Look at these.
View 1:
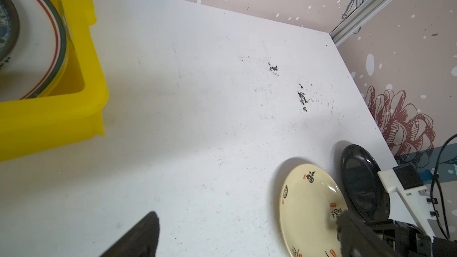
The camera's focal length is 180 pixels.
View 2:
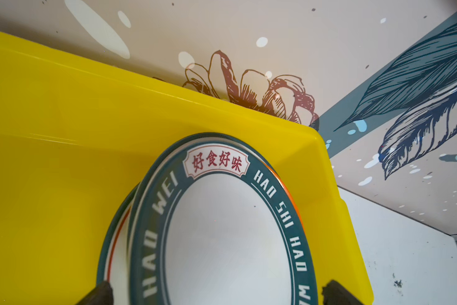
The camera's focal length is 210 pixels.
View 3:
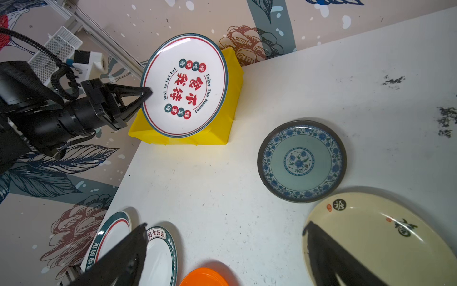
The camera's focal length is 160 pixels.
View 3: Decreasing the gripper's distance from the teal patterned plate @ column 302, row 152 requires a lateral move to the right.
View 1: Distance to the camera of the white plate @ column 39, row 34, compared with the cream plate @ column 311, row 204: closer.
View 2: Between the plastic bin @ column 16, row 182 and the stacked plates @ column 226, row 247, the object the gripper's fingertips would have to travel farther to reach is the plastic bin.
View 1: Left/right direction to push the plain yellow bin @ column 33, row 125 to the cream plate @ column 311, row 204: right.
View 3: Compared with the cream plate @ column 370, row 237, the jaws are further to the left in the image.
